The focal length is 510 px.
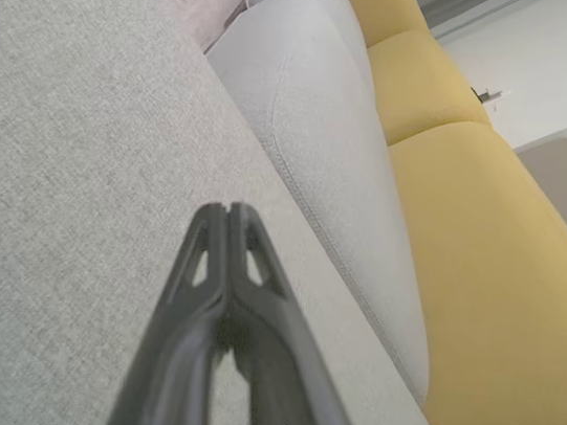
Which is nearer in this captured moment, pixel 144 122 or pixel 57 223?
pixel 57 223

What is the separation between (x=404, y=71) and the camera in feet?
7.16

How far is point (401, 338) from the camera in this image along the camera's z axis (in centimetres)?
77.9

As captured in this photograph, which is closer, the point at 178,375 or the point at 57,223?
the point at 178,375

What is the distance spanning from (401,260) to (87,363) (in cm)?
79.6

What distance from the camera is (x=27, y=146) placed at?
17.3 centimetres

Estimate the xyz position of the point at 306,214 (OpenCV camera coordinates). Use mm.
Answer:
(28, 1, 656)

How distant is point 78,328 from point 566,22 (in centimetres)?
296.9

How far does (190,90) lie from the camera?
0.33 m

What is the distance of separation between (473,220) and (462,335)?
352mm

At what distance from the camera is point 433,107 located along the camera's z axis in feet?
5.88

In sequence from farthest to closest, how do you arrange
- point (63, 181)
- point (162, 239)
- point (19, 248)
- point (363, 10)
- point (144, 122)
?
point (363, 10), point (144, 122), point (162, 239), point (63, 181), point (19, 248)

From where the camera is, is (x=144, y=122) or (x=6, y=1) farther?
(x=144, y=122)

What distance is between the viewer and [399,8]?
8.713 feet

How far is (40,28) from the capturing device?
20.5 cm

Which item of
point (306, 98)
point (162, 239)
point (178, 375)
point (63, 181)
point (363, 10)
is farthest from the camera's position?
point (363, 10)

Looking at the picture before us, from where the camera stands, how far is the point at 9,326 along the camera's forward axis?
0.473 feet

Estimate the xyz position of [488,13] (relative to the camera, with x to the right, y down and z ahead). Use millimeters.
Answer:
(1263, -1239, 3230)

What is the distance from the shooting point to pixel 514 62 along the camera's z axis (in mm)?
2504

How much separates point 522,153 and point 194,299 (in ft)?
6.75

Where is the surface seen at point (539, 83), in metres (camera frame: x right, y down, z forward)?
(1.060, -0.544, 2.218)

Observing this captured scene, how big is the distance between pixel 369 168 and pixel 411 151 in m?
0.74

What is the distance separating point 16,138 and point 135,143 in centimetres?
7.1
